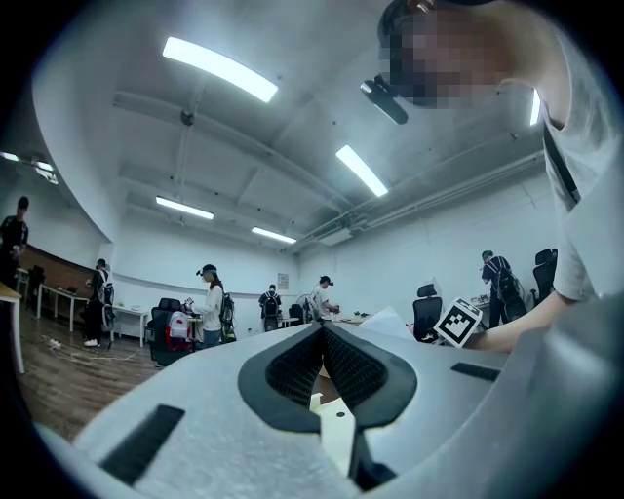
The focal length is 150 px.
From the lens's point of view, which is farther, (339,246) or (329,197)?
(339,246)

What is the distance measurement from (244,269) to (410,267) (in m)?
4.576

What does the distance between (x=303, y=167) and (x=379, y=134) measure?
159.1 cm

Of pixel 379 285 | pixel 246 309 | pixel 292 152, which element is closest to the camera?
pixel 292 152

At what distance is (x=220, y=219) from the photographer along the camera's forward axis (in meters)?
3.722

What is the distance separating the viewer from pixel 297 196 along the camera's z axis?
11.154 ft

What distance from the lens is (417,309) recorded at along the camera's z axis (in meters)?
2.078

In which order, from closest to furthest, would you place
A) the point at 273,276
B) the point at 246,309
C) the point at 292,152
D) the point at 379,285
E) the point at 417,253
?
the point at 292,152, the point at 417,253, the point at 379,285, the point at 246,309, the point at 273,276

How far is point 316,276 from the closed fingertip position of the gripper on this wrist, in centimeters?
489.2

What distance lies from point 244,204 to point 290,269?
2.871 metres

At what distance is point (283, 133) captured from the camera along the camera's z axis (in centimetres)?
198.3

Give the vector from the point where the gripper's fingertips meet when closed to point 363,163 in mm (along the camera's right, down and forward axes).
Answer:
(633, -1283, 1747)

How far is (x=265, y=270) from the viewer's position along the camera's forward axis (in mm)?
4773

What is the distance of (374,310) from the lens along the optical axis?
11.074 feet

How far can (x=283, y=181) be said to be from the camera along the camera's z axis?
116.07 inches

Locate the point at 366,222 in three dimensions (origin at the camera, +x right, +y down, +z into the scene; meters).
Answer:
(1.171, -0.667, 3.440)

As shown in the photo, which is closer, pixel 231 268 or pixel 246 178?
pixel 246 178

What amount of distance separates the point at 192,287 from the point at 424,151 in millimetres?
6411

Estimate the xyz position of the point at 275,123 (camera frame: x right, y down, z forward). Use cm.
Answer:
(-68.1, -205.2, 189.6)

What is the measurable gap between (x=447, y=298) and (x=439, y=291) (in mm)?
219

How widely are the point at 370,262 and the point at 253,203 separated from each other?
336.3 cm

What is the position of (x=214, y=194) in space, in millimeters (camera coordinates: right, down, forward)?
(-2443, -1332, 2975)

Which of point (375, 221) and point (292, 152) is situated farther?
point (375, 221)

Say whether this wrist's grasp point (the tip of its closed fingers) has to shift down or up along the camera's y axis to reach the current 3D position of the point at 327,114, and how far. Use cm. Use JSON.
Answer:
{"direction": "up", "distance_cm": 220.8}

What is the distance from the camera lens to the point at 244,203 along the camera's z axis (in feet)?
11.097

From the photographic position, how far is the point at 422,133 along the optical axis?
1998mm

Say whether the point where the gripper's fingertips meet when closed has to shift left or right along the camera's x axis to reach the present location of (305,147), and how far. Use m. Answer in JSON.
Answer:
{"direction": "left", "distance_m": 0.229}
